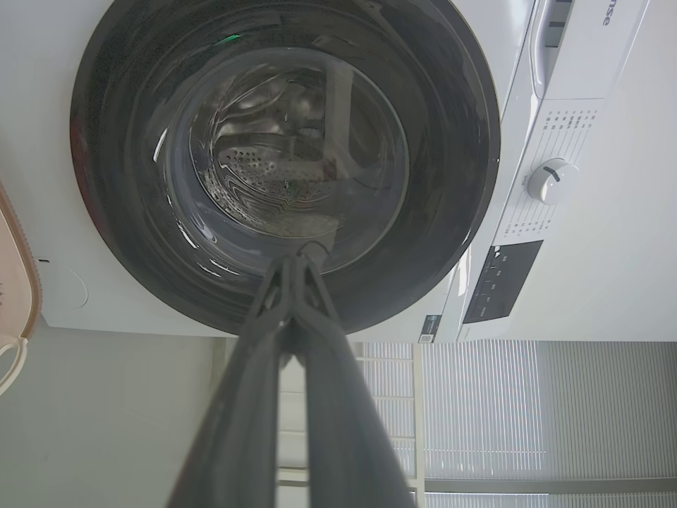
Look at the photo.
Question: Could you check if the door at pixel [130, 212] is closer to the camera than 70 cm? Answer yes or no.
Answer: Yes.

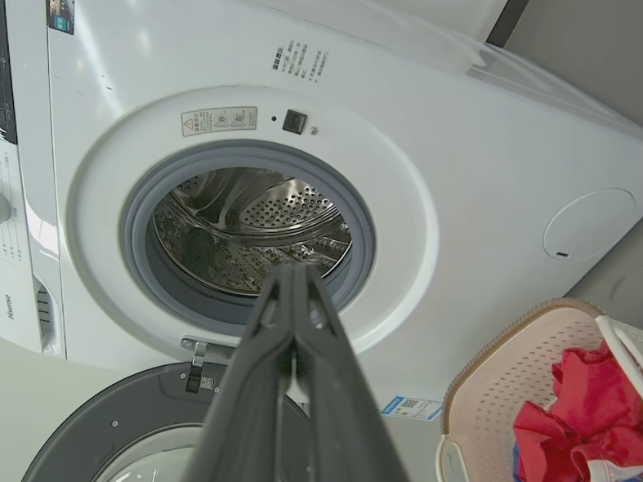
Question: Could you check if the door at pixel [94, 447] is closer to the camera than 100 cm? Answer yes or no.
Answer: Yes.

